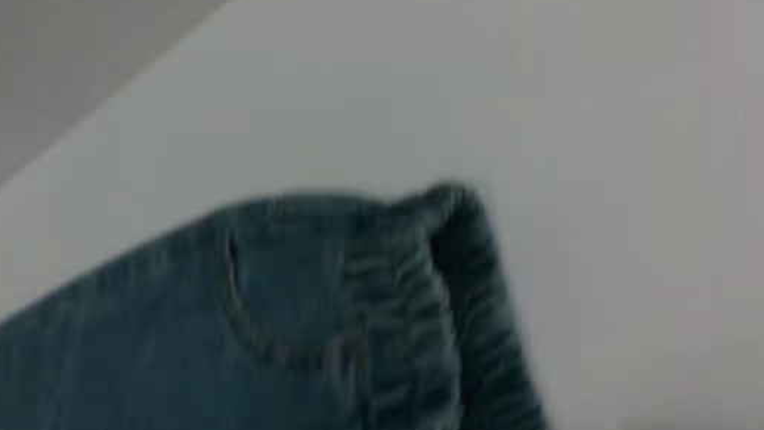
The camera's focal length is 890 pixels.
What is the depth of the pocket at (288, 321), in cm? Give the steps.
True span ≈ 5.8 cm
Edges: (286, 370), (292, 239)
Span in pixels = √((292 - 286)² + (370 - 239)²) = 131 px
Depth = focal length · true span / span in pixels = 890 · 5.8 / 131 = 39.4 cm
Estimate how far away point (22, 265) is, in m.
0.568
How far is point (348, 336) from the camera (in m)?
0.361
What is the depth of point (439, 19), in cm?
40.7
